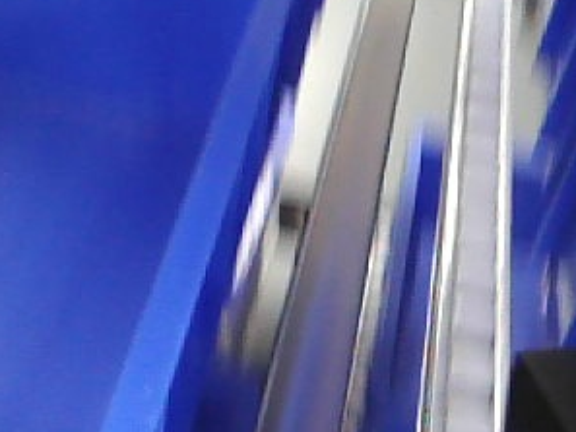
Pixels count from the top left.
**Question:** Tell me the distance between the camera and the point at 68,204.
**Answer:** ~0.530 m

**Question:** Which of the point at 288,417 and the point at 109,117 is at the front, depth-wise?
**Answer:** the point at 288,417

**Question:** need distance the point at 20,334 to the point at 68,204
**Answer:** ~0.094 m

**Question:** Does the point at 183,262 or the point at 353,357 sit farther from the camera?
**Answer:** the point at 353,357

